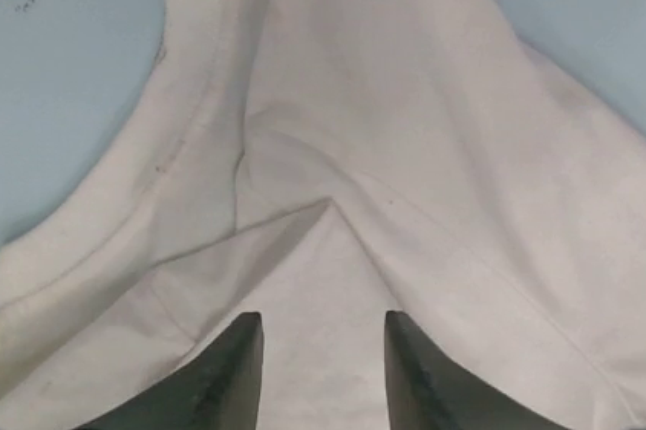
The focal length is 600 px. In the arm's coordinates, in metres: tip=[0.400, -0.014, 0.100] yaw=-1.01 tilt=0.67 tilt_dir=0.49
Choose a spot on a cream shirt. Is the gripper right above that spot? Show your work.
Cream shirt: pixel (415, 161)
Spot straight below the gripper: (310, 252)
Gap right in the picture ≈ 0.039 m
Gap up in the picture ≈ 0.034 m
Picture right, in the arm's axes = (cos(yaw), sin(yaw)) = (cos(-1.01), sin(-1.01)) = (0.532, -0.847)
Picture up, in the arm's axes = (-sin(yaw), cos(yaw)) = (0.847, 0.532)
Move = gap right * picture right + gap up * picture up = 0.039 * (0.532, -0.847) + 0.034 * (0.847, 0.532) = (0.050, -0.015) m
Goal = tip + move = (0.400, -0.014) + (0.050, -0.015) = (0.450, -0.029) m
Distance to move = sqrt(0.050^2 + (-0.015)^2) = 0.052 m
Lined up (within 0.02 m)? 0.052 >= 0.02, so no
